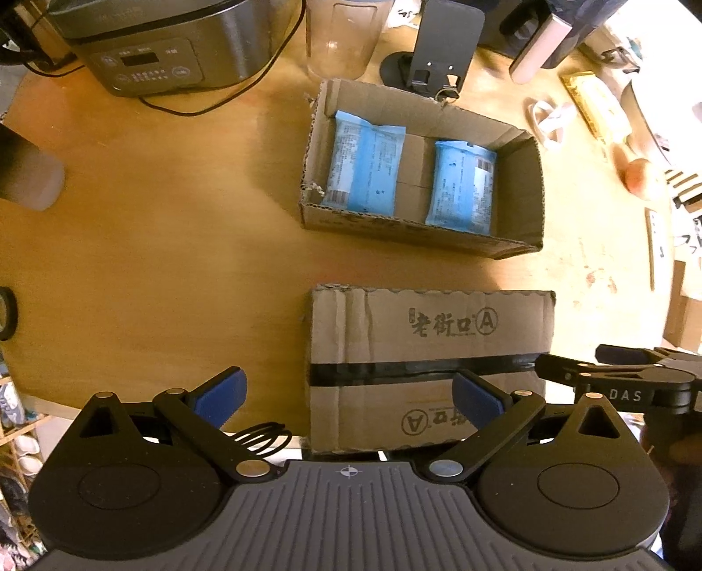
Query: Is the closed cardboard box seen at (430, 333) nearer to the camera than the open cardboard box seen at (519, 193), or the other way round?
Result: the closed cardboard box
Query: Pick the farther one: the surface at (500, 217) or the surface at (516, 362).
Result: the surface at (500, 217)
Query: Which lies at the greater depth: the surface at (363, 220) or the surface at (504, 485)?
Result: the surface at (363, 220)
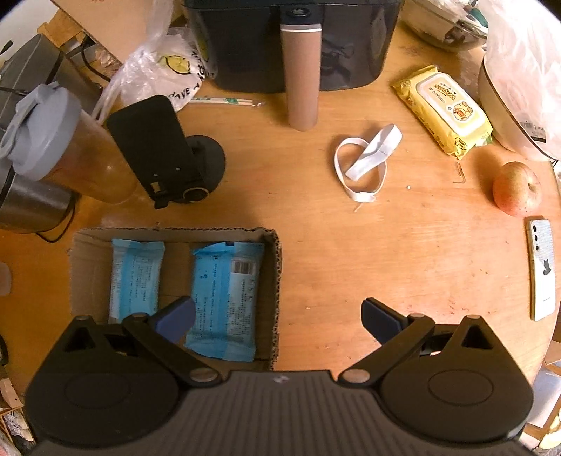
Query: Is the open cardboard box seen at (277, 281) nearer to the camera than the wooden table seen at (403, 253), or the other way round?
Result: the open cardboard box
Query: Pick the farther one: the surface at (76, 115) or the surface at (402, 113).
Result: the surface at (402, 113)
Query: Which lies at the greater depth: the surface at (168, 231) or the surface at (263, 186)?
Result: the surface at (263, 186)
